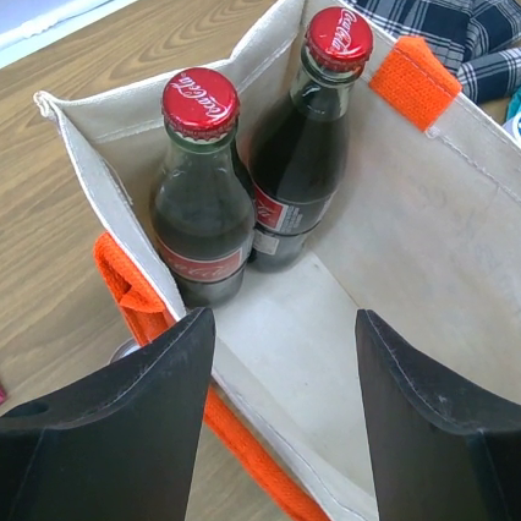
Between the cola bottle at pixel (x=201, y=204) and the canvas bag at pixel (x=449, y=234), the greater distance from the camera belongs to the canvas bag.
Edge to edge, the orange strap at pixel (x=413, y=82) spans 37 mm.
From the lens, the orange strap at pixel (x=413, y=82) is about 231 mm away.
